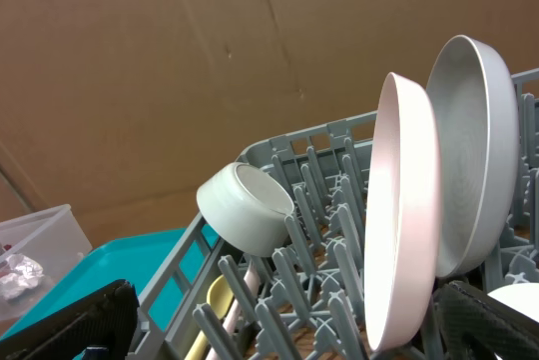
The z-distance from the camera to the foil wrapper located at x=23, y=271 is 48.8 centimeters.
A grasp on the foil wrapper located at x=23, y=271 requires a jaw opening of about 4.8 centimeters.
